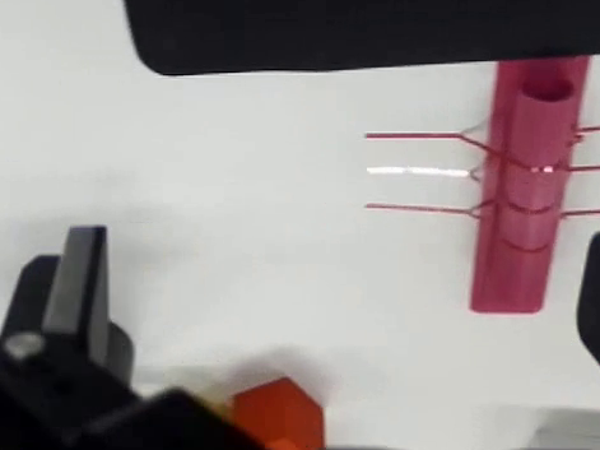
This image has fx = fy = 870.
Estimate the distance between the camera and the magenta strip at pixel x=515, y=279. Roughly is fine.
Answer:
~53 centimeters
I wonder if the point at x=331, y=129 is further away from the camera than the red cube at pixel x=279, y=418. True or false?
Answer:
false
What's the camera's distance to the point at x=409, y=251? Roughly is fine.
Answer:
~55 centimeters
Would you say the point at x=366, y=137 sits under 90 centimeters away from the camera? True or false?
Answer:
true
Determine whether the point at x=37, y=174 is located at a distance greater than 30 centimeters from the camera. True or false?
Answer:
true
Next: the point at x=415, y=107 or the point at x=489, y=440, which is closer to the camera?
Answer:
the point at x=415, y=107
